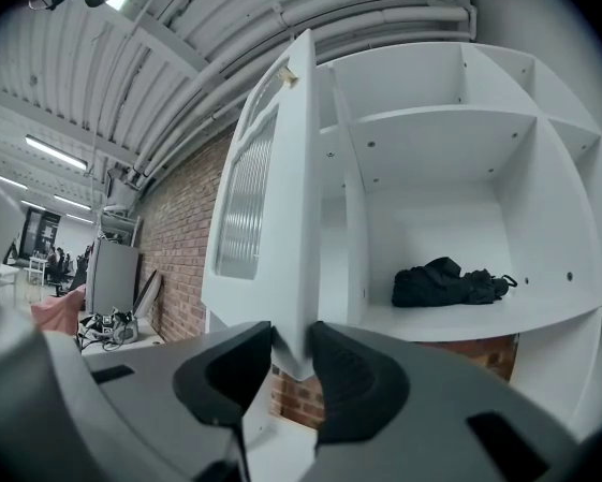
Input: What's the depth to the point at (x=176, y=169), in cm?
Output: The camera is 155.6 centimeters from the point at (x=176, y=169).
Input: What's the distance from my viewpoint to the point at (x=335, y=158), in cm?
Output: Roughly 32.2 centimeters from the viewpoint.
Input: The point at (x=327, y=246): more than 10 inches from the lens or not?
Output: yes
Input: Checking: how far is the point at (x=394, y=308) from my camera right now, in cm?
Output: 29.6 centimeters from the camera.
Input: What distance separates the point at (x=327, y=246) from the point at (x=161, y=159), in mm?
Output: I'd say 2151 millimeters.
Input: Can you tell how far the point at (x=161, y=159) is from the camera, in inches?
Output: The depth is 54.3 inches.
